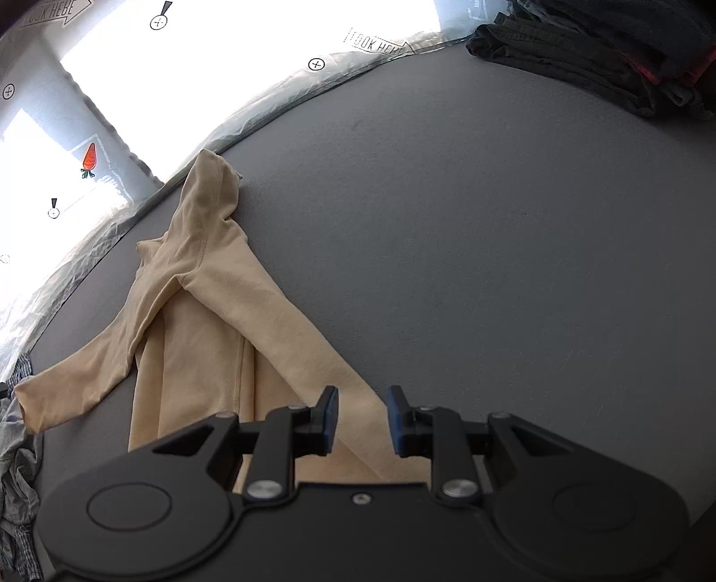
### Locate a beige long-sleeved shirt and estimate the distance from the camera (inches). If something is missing from the image, reply N/A.
(x=214, y=322), 10.2 in

### Seen from the camera, which is farther off, the point at (x=625, y=223) or the point at (x=257, y=59)?
the point at (x=257, y=59)

